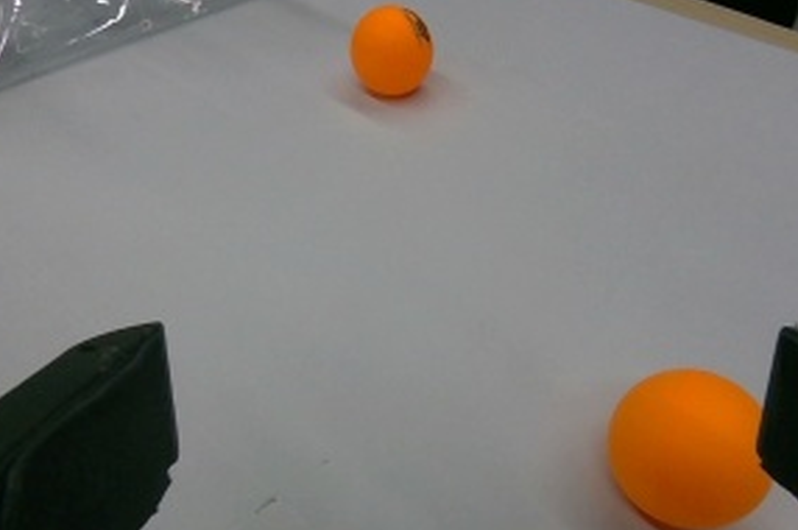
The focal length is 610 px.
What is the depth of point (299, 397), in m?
0.18
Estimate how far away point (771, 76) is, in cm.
33.0
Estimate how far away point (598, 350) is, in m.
0.20
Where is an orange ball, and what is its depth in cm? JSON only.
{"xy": [684, 428], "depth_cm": 14.2}
